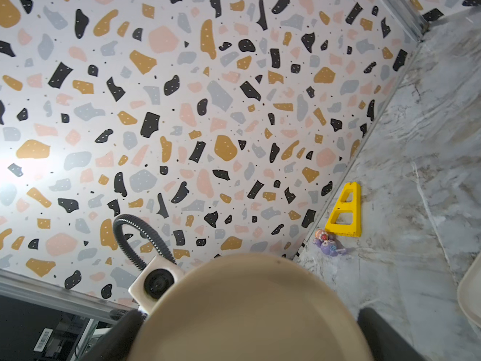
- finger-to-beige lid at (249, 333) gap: 1.2 cm
